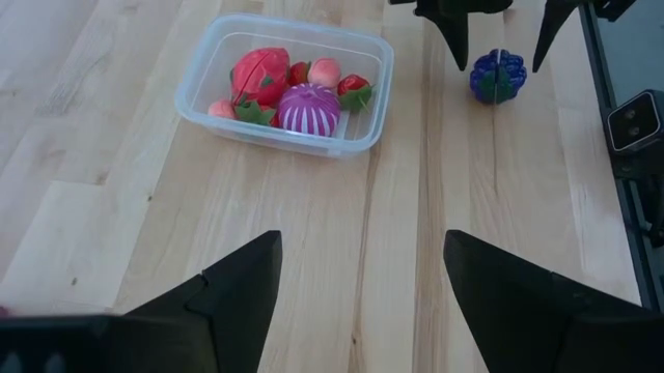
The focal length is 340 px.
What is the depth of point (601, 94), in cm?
35.2
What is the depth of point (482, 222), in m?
0.294
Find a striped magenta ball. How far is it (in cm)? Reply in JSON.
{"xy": [309, 107], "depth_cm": 28.5}
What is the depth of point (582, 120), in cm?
33.9
